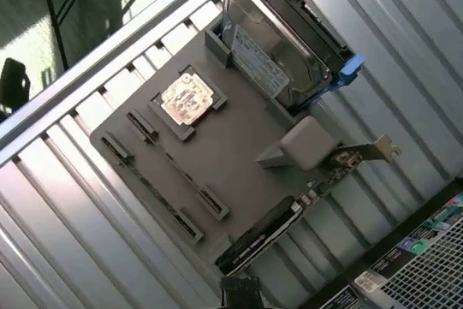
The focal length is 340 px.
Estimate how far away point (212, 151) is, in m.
0.360
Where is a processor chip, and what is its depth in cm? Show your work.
Location: (187, 98)
Endpoints: (170, 116), (204, 82)
Apparent size = √((204 − 170)² + (116 − 82)²) = 48 px
Physical size ≈ 5.0 cm
Distance from the camera = focal length × physical size / apparent size = 340 × 5.0 / 48 = 35.4 cm
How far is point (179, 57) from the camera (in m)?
0.362
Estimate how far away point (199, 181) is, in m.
0.360
